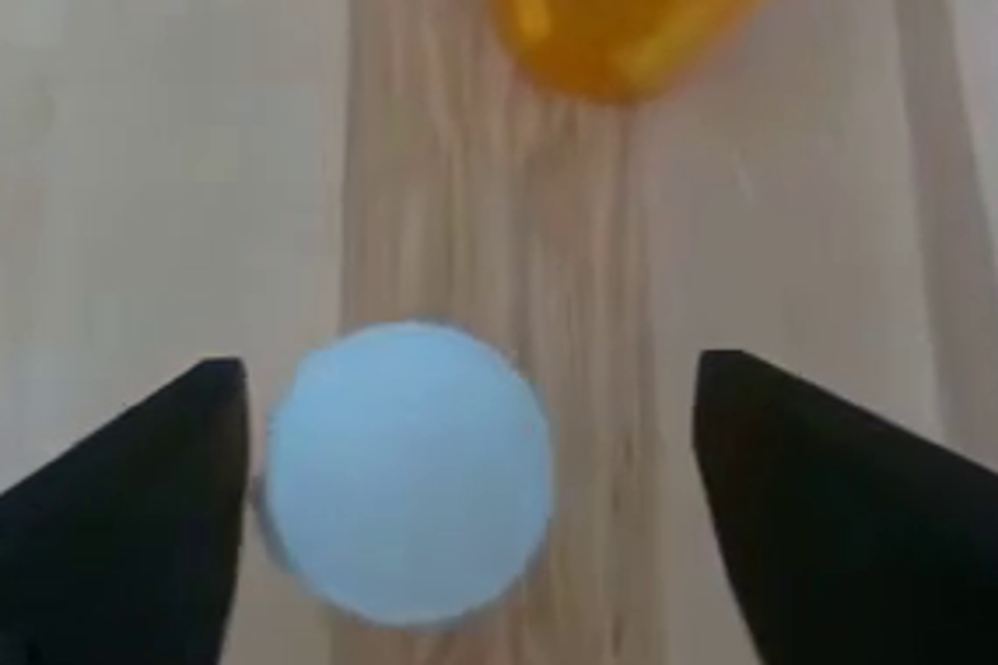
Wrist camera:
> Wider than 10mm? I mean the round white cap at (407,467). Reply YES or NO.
YES
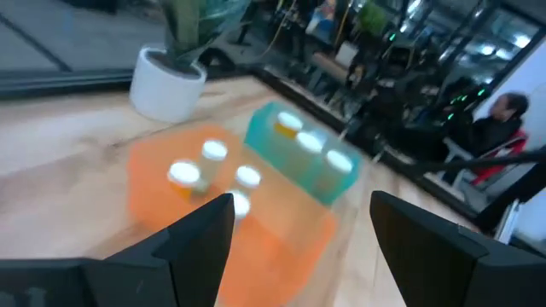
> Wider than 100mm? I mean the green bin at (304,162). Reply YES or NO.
YES
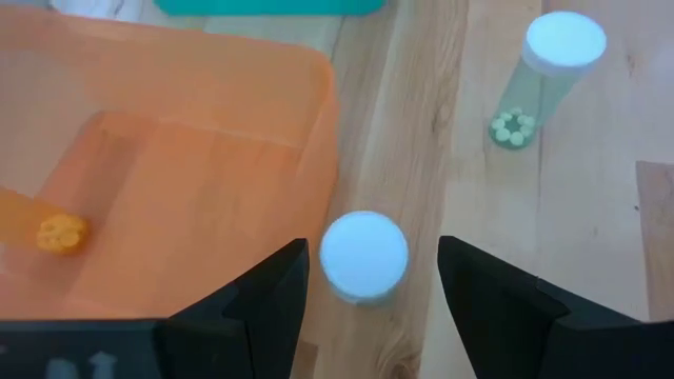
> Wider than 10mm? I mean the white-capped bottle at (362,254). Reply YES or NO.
YES
